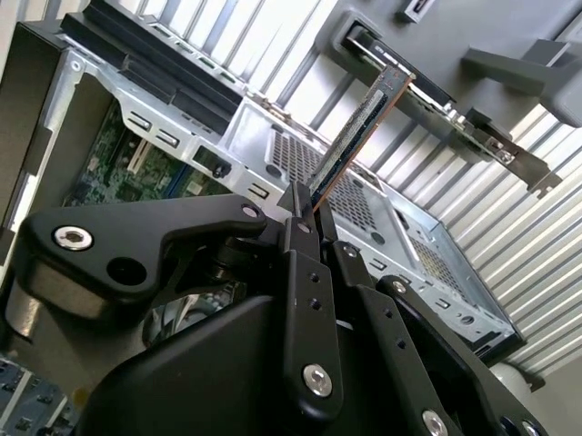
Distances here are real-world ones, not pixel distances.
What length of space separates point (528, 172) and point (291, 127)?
0.182 metres

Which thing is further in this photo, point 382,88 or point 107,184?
point 107,184

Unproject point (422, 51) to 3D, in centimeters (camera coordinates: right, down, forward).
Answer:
(11.5, -14.4, 30.9)

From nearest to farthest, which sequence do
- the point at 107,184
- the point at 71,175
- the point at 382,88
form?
the point at 382,88
the point at 71,175
the point at 107,184

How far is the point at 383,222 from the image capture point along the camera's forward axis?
0.891 ft

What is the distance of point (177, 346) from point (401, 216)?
0.328 meters

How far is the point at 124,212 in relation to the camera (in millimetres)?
80

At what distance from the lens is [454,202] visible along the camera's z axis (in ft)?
1.286

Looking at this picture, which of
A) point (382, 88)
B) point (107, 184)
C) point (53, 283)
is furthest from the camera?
point (107, 184)

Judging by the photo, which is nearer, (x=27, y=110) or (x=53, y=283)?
(x=53, y=283)

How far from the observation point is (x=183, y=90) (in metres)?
0.190

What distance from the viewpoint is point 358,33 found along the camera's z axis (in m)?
0.245

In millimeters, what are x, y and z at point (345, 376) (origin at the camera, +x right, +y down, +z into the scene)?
(11, 33, 74)

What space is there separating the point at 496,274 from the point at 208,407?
0.472m

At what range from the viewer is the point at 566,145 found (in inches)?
14.20

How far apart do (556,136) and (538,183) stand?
154mm

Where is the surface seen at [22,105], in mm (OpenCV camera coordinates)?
(-130, -54, 173)

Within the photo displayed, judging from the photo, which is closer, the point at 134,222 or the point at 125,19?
the point at 134,222

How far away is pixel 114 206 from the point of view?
8.0cm

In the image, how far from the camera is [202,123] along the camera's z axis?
195 mm

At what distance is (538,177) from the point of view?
0.817 feet

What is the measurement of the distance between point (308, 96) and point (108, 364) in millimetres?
308
